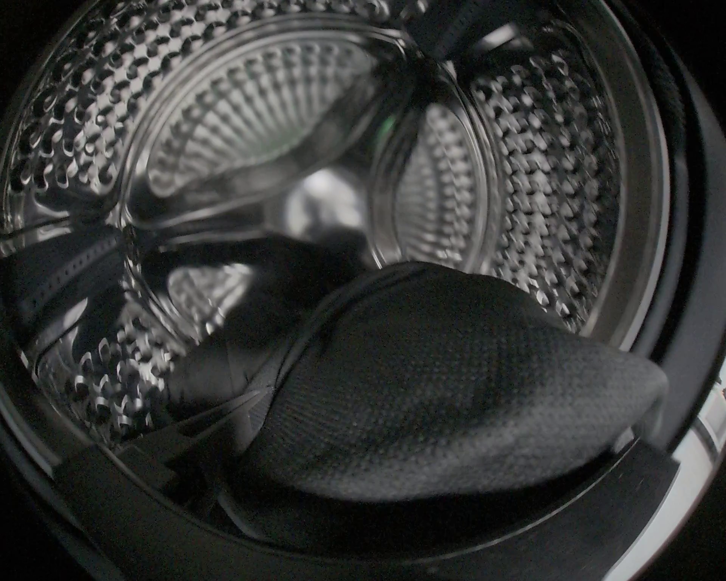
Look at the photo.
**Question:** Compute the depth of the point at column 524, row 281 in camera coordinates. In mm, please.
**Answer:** 214

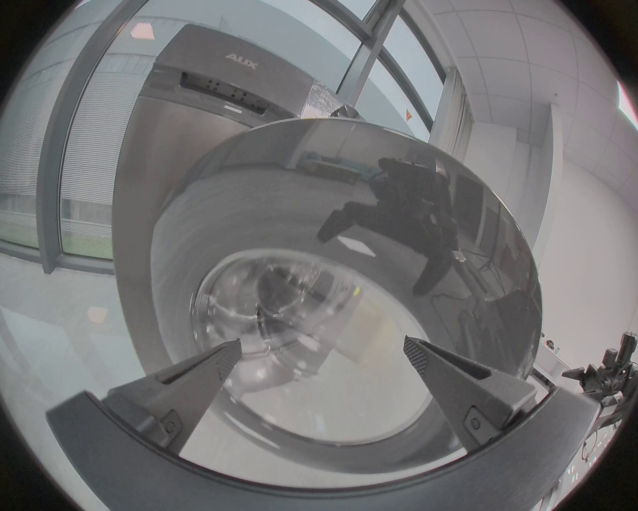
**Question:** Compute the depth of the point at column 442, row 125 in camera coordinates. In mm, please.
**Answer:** 1239

